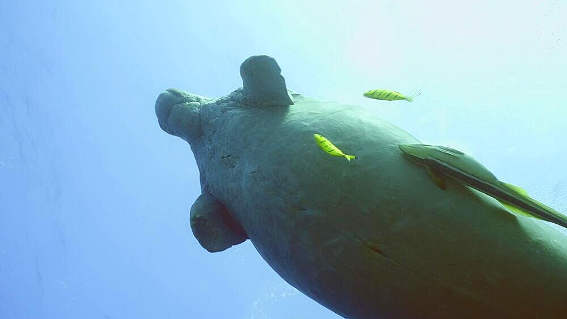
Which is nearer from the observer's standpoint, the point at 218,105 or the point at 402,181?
the point at 402,181

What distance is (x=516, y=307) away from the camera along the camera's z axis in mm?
1972

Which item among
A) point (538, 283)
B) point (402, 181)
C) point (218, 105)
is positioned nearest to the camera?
point (538, 283)

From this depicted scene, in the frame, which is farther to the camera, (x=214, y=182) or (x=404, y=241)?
(x=214, y=182)

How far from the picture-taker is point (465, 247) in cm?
215

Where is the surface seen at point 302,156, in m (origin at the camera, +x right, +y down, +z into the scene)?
(0.14, -0.03, 2.88)

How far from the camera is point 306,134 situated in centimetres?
302

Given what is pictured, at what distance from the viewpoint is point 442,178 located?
2.41 meters

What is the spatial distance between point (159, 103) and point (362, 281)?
3254mm

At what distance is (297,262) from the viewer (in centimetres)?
284

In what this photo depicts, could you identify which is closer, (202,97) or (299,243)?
(299,243)

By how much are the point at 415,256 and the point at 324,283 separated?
72cm

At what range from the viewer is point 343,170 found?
2.67 metres

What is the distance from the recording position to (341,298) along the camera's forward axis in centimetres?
261

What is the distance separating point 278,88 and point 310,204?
4.50 ft

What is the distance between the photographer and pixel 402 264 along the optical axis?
227 cm

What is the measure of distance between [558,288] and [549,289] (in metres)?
0.05

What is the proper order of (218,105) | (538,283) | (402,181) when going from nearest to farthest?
(538,283) → (402,181) → (218,105)

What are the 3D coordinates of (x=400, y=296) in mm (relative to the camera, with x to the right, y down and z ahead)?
(690, 809, 2268)

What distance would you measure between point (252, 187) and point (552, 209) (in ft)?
6.63

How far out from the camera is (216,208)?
367 cm

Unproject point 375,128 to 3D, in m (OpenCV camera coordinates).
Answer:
(0.71, -0.24, 2.97)

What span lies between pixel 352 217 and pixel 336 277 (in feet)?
1.41
